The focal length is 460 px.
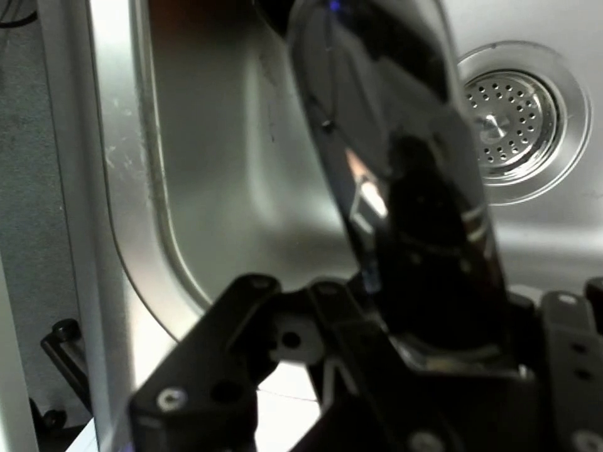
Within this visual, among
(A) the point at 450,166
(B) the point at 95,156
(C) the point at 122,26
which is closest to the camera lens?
(A) the point at 450,166

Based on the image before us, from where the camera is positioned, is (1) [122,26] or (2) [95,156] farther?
(2) [95,156]

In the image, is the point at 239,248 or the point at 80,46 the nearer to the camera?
the point at 80,46

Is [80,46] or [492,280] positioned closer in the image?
[492,280]

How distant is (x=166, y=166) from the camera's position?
244 millimetres

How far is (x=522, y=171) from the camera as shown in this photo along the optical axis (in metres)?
0.369

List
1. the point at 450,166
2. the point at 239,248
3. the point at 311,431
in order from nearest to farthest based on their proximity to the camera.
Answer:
the point at 311,431, the point at 450,166, the point at 239,248

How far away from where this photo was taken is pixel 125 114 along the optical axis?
0.744 ft

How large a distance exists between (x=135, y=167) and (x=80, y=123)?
0.115 ft

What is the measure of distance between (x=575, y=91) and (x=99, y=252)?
347mm

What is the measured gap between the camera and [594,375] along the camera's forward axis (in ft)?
0.279

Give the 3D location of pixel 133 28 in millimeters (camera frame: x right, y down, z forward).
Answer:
(-78, -91, 213)

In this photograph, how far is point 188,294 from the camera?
0.255 m

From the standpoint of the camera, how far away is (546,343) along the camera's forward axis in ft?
0.316

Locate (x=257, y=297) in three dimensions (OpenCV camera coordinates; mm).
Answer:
(-11, 19, 119)

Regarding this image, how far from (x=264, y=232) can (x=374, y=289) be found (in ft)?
0.715

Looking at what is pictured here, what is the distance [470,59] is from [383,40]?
26.2cm

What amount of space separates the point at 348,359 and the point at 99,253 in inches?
8.14

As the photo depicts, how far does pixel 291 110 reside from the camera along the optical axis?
14.30 inches

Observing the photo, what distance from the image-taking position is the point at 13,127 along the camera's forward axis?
1291mm

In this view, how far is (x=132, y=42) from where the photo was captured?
0.215 metres

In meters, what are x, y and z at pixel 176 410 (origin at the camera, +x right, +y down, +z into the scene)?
(-0.023, 0.033, 0.083)

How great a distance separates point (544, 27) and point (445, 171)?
281 millimetres
